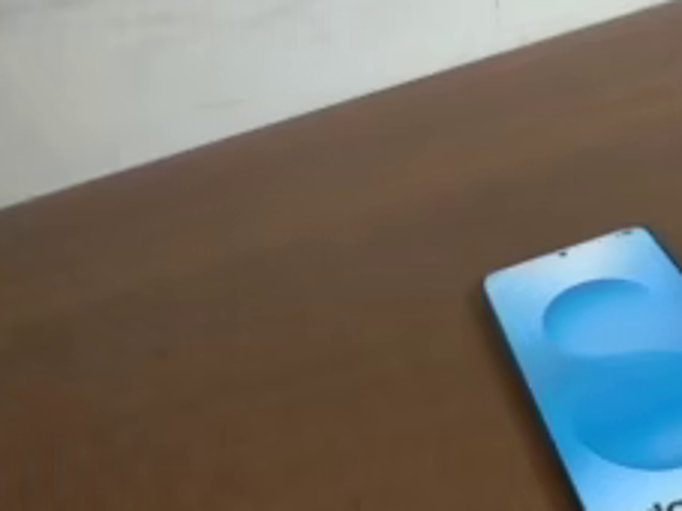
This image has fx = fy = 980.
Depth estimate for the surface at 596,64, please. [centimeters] 56.8 cm
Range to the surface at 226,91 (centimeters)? 62.2 cm
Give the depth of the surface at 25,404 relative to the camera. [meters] 0.449 m
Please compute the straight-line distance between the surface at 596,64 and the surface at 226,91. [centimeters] 23.0 cm
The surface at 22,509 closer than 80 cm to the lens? yes
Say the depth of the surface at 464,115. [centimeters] 56.1 cm
